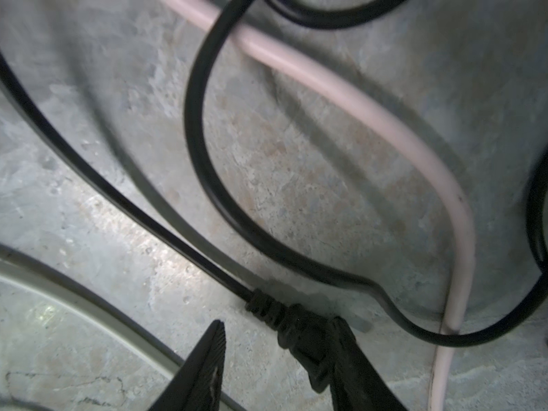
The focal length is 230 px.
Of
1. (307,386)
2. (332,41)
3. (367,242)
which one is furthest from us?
(307,386)

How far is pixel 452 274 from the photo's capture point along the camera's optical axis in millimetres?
111

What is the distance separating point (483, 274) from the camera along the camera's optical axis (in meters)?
0.111

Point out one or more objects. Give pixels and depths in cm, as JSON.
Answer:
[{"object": "black plug", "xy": [304, 333], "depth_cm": 10.0}]

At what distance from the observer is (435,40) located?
8.2cm

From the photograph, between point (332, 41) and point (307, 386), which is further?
point (307, 386)

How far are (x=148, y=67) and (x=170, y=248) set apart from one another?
0.064 meters

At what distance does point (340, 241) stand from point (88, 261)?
0.354 feet

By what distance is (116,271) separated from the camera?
3.87 inches

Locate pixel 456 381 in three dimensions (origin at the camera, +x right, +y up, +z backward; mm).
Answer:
(102, -92, -132)

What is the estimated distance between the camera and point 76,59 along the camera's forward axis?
2.95 inches

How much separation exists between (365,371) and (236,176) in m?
0.073

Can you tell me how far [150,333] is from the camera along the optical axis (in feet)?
0.355

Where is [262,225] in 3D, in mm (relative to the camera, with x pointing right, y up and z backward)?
(-5, -8, -97)

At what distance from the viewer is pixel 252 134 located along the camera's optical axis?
0.283ft

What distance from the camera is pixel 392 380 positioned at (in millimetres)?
128

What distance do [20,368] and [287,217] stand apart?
0.472ft
